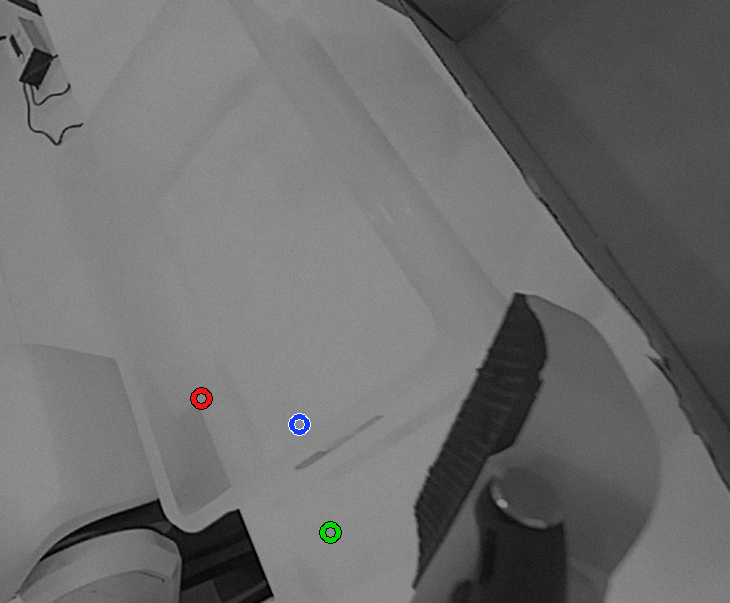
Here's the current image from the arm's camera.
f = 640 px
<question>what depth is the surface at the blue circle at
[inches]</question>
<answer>~16.6 in.</answer>
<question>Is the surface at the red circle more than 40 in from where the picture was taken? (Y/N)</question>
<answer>N.</answer>
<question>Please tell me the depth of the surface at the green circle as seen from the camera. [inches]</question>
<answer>~15.9 in.</answer>
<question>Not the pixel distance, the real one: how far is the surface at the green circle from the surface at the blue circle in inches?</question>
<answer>~2.8 in.</answer>
